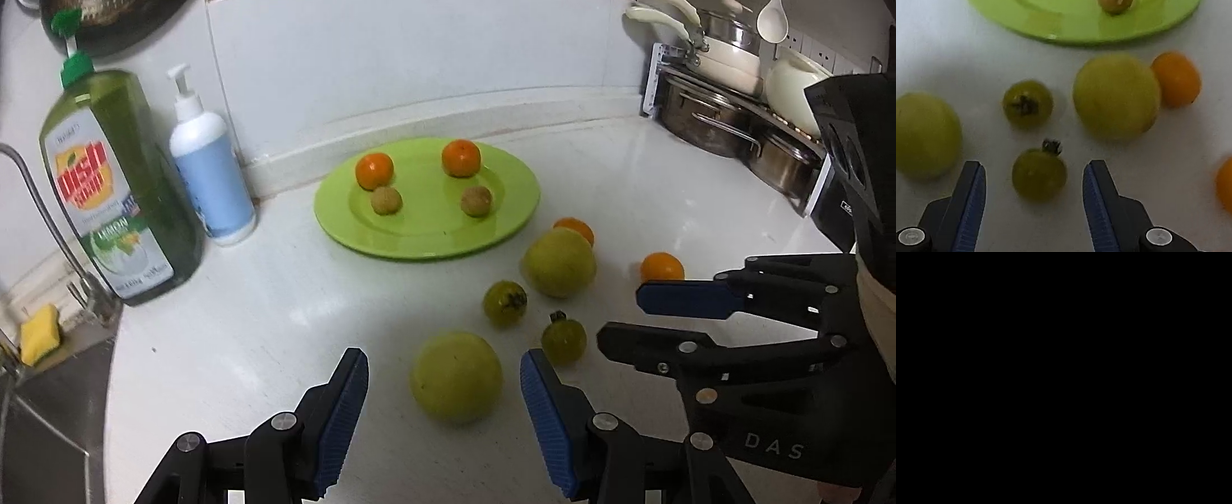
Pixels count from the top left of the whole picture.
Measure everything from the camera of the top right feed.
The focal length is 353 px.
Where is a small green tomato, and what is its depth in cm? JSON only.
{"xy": [1039, 174], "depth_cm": 17.2}
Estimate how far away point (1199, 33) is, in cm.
26.2
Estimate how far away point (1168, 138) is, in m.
0.203
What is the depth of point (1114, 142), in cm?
20.6
